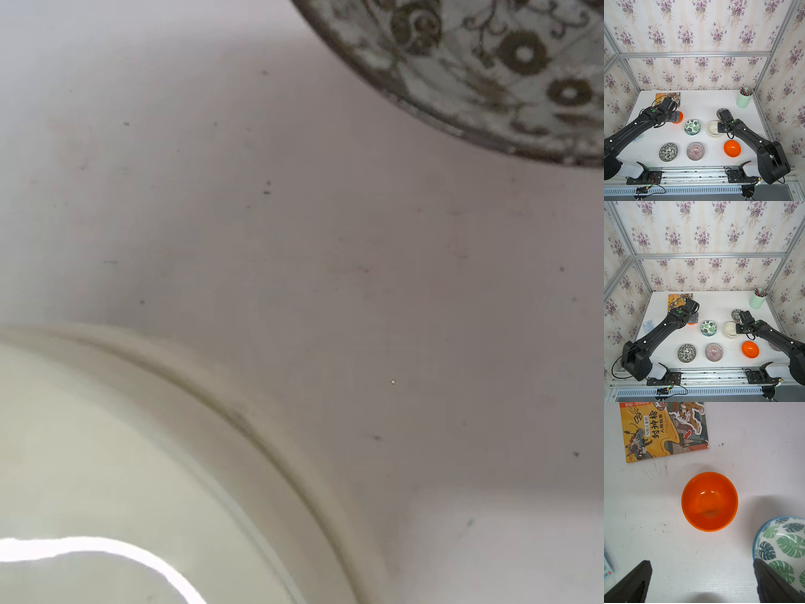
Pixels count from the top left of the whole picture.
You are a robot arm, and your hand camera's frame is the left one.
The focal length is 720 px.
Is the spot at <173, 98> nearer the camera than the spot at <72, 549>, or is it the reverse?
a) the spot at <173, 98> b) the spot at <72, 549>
b)
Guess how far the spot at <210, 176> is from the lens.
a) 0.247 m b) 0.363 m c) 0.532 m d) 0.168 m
d)
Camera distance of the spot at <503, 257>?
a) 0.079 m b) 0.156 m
b)
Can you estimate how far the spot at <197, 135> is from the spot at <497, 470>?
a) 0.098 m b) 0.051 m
a)
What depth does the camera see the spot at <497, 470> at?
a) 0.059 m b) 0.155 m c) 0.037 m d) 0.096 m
b)
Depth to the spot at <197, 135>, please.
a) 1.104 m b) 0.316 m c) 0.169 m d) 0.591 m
c)
